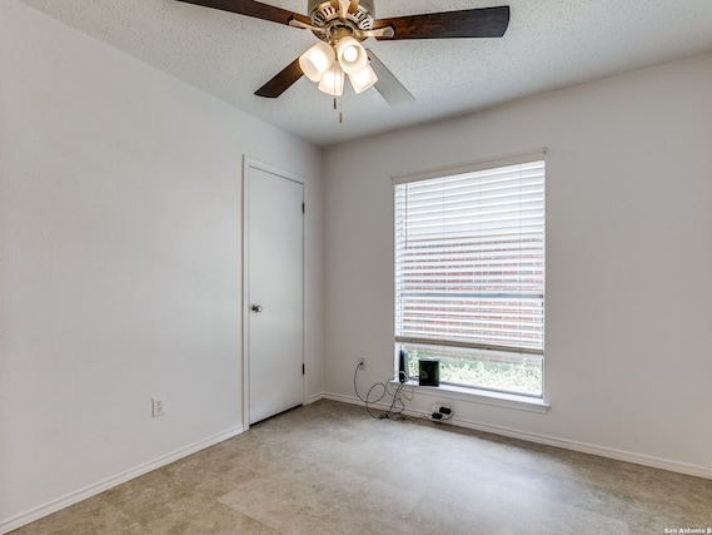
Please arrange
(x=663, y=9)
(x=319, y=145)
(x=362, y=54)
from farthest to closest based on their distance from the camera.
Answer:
(x=319, y=145) > (x=663, y=9) > (x=362, y=54)

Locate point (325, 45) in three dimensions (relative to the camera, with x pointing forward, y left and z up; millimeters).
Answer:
(1566, 121, 912)

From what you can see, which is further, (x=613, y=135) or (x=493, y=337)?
(x=493, y=337)

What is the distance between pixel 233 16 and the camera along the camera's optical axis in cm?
197

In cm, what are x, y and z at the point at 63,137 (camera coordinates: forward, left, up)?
(208, 155, 69)

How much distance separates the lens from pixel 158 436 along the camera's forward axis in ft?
8.06

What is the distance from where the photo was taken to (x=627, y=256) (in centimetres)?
240

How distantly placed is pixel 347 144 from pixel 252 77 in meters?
1.34

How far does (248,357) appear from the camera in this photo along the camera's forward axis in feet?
10.1

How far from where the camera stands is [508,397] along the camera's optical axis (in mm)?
2828

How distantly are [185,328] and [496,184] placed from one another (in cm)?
252

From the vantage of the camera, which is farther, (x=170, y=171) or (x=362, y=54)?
(x=170, y=171)

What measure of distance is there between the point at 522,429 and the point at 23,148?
137 inches

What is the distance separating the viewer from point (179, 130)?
8.64 feet

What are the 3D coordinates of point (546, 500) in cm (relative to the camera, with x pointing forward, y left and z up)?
(198, -102, -124)

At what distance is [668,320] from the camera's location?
7.44ft

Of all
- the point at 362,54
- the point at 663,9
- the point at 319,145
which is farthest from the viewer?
the point at 319,145

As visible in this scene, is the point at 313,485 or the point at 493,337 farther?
the point at 493,337

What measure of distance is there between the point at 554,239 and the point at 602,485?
1542mm

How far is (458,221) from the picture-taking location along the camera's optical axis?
122 inches

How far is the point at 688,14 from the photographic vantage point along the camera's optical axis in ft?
6.08

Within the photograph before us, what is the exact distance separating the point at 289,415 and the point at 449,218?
2194 mm

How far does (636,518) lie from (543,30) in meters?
2.56
